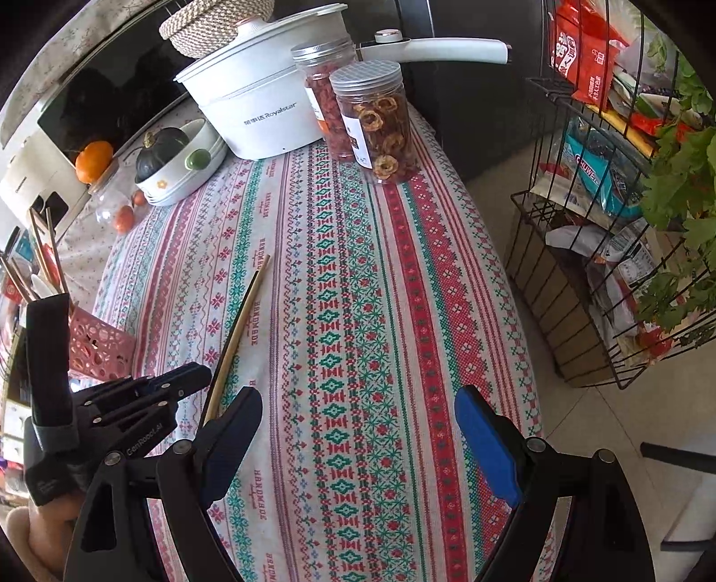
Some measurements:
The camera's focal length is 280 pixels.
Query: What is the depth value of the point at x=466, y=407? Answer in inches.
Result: 3.8 inches
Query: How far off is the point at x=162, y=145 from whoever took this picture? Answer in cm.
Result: 29.1 centimeters
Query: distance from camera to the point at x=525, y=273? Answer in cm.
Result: 39.0 centimeters
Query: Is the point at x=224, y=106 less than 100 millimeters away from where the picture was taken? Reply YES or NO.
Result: NO
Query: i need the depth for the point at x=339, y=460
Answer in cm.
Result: 15.5 centimeters
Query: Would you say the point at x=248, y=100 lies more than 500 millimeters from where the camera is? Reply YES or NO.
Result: NO
